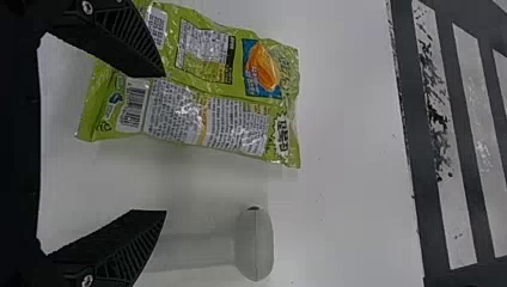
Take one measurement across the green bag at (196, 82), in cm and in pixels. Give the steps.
True size ~ 14.0 cm
Edges: (189, 144), (205, 17)
Size in the image = sqrt((205 - 189)**2 + (144 - 17)**2) = 128 px
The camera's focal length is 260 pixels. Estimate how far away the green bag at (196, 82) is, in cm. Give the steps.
Distance from the camera = focal length * true size / size in the image = 260 * 14.0 / 128 = 28.4 cm
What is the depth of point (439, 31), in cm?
246.1
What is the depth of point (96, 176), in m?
0.243
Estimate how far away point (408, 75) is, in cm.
202.5
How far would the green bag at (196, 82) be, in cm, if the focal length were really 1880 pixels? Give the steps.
Distance from the camera = focal length * true size / size in the image = 1880 * 14.0 / 128 = 205.6 cm
